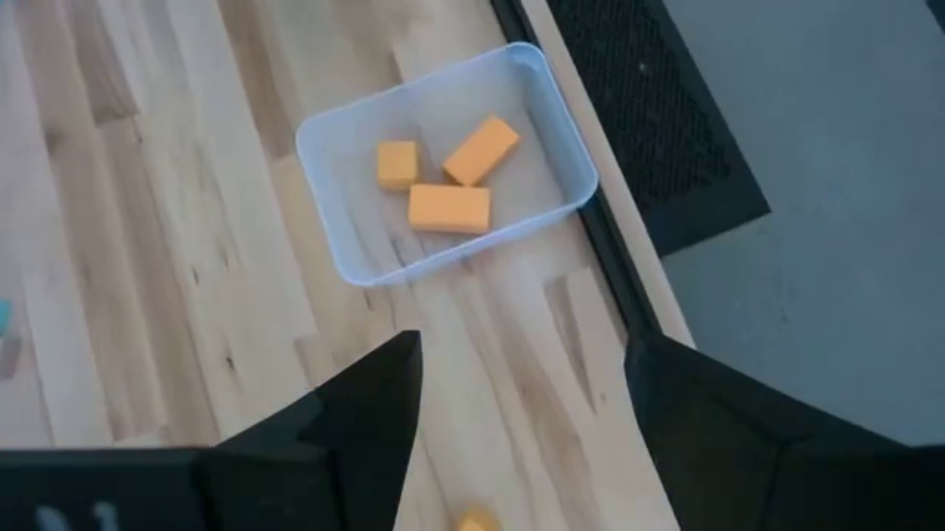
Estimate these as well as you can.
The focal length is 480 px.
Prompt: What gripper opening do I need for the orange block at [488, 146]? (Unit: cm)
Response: 3.1 cm

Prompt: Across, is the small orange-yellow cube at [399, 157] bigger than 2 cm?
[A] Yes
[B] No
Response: A

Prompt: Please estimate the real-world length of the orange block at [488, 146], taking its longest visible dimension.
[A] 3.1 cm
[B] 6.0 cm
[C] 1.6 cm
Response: B

